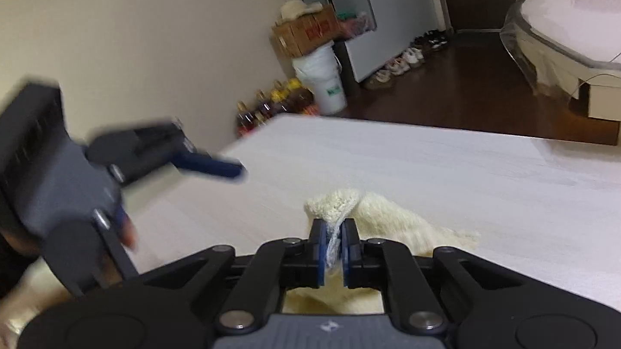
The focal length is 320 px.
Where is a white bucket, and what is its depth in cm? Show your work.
Location: (319, 69)
Edges: (311, 53), (336, 112)
Size in the image = √((336 − 311)² + (112 − 53)²) = 64 px
True size ≈ 44.4 cm
Distance from the camera = focal length × true size ÷ size in the image = 320 × 44.4 ÷ 64 = 222.0 cm
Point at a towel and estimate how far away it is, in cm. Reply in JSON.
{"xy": [376, 215], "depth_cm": 19.8}
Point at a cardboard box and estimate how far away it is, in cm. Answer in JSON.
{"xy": [297, 38], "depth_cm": 192.2}
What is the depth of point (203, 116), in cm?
182.7
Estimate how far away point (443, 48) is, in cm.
281.6
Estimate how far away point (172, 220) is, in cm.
40.2
